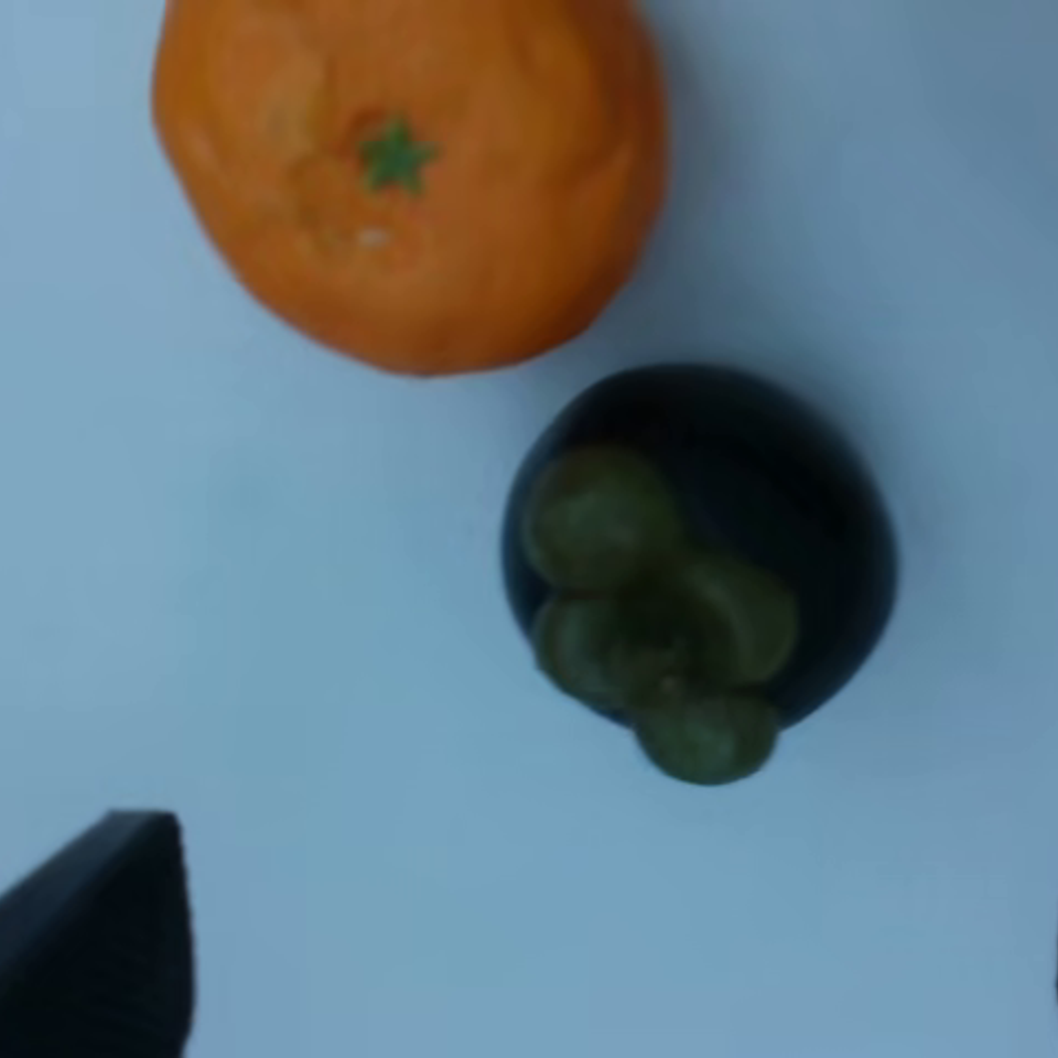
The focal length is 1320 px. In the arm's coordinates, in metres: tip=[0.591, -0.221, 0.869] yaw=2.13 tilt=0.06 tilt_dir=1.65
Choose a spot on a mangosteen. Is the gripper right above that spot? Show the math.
Mangosteen: pixel (699, 563)
Where the gripper would land: (586, 534)
Gap right in the picture ≈ 0.016 m
Gap up in the picture ≈ -0.003 m
Picture right, in the arm's axes = (cos(yaw), sin(yaw)) = (cos(2.13), sin(2.13)) = (-0.531, 0.848)
Picture up, in the arm's axes = (-sin(yaw), cos(yaw)) = (-0.848, -0.531)
Move = gap right * picture right + gap up * picture up = 0.016 * (-0.531, 0.848) + (-0.003) * (-0.848, -0.531) = (-0.006, 0.015) m
Target = tip + move = (0.591, -0.221) + (-0.006, 0.015) = (0.585, -0.206) m
Distance to move = sqrt((-0.006)^2 + 0.015^2) = 0.016 m
Lined up (within 0.02 m)? 0.016 < 0.02, so yes
